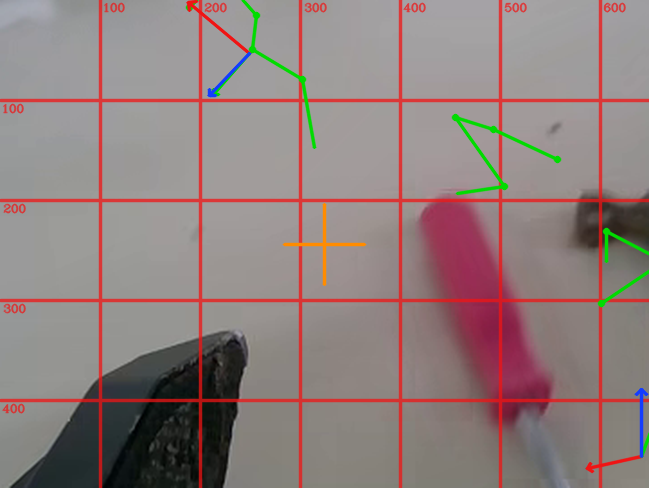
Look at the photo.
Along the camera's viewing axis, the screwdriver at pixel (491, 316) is 20.9 centimeters out.
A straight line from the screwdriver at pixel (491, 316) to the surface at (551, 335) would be 2.2 centimeters long.
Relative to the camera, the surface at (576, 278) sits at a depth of 23.1 centimeters.
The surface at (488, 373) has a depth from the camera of 19.8 centimeters.
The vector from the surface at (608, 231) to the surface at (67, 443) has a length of 21.2 centimeters.
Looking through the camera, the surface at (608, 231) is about 24.0 centimeters away.
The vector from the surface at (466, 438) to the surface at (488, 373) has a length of 2.0 centimeters.
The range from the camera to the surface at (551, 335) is 21.3 centimeters.
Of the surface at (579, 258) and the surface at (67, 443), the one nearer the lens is the surface at (67, 443).
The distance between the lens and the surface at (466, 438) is 18.8 centimeters.
